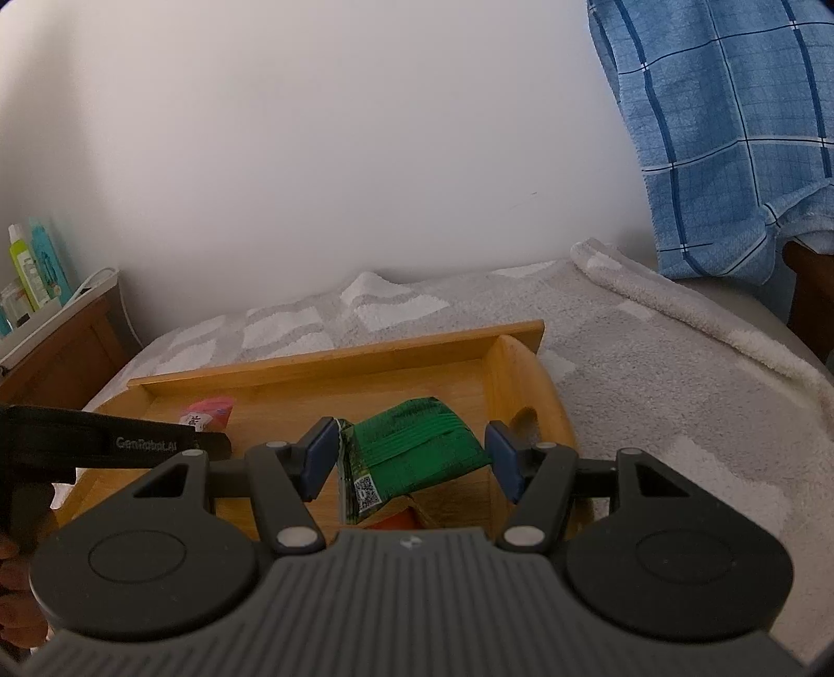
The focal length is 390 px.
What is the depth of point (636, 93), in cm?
26.7
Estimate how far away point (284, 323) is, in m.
0.422
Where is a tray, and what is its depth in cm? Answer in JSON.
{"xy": [488, 374], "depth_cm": 22.5}
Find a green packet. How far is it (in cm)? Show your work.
Location: (415, 445)
Opposite edges: (339, 475), (462, 420)
Apparent size = sqrt((462 - 339)^2 + (475 - 420)^2) = 135 px
True size: about 4.8 cm
Depth = focal length * true size / apparent size = 390 * 4.8 / 135 = 13.9 cm
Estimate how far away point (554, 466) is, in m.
0.082
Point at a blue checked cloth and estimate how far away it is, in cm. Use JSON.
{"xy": [710, 133], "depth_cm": 24.8}
